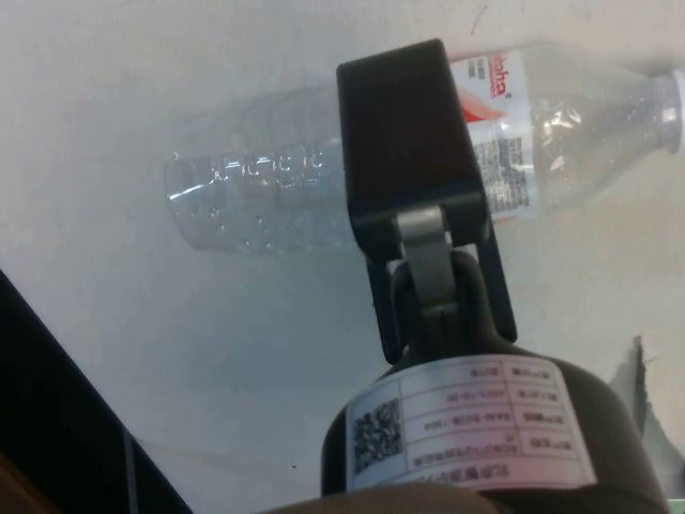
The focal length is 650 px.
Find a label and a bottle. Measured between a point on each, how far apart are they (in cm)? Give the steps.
Label: pixel (490, 80), depth ~ 24.7 cm
Bottle: pixel (560, 118), depth ~ 24.1 cm
Offset across the image ~ 2.9 cm
Depth offset = 24.7 - 24.1 = 0.6 cm
Straight-line distance = sqrt(offset across the image**2 + depth offset**2) = sqrt(2.9**2 + 0.6**2) = 3.0 cm
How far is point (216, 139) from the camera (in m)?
0.33
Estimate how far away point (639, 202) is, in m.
0.33
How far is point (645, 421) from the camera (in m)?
0.44
